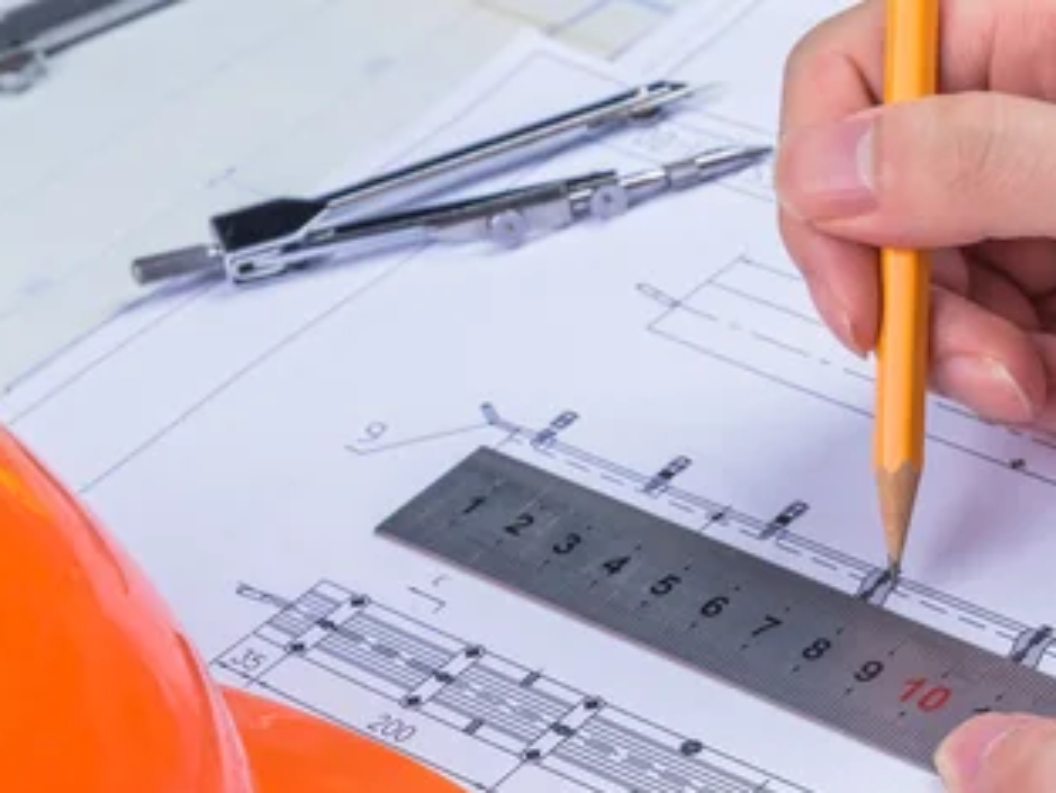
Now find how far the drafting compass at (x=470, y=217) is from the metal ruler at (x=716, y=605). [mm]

116

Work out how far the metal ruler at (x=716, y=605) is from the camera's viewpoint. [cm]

68.7

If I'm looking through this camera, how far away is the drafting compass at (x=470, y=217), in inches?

29.9

